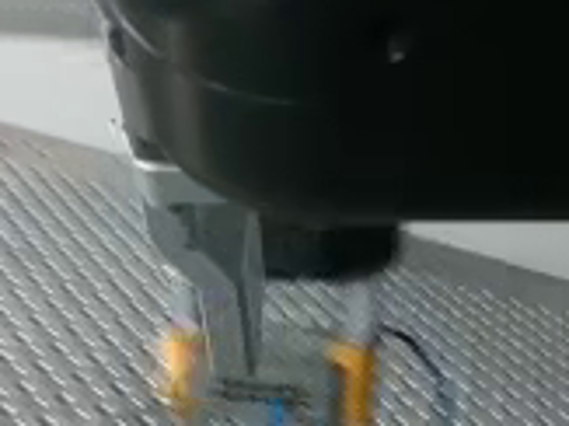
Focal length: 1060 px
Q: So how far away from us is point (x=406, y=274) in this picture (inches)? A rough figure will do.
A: 28in
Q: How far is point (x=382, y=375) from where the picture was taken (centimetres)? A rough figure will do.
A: 59cm
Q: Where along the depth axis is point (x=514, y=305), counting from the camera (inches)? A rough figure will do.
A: 27in
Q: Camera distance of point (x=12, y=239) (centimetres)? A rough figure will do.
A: 65cm
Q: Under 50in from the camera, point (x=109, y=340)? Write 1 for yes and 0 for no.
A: 1
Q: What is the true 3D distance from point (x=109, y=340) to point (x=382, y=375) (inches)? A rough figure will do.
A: 6in
